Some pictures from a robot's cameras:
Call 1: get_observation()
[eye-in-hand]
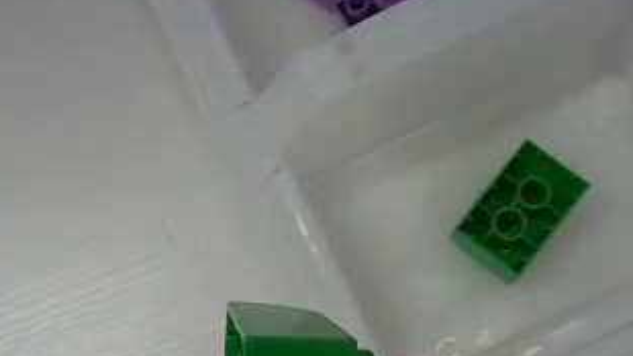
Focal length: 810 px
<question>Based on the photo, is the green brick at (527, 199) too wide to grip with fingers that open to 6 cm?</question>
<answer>no</answer>
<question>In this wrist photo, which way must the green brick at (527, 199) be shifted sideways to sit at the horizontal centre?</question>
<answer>left</answer>
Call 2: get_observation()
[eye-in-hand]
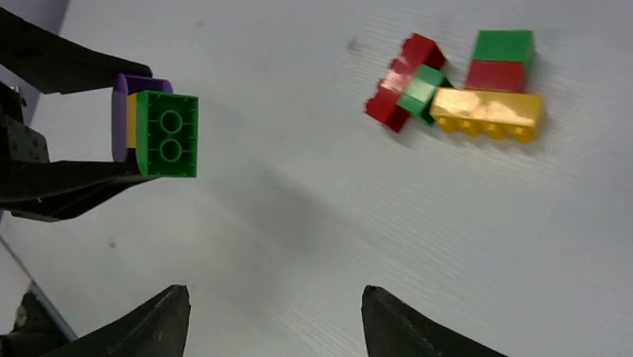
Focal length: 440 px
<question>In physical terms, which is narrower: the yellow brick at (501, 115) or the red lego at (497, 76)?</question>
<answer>the red lego</answer>
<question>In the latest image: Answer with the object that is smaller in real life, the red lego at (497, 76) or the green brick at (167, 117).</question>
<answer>the red lego</answer>
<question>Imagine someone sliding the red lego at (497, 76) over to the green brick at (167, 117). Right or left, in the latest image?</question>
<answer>left</answer>
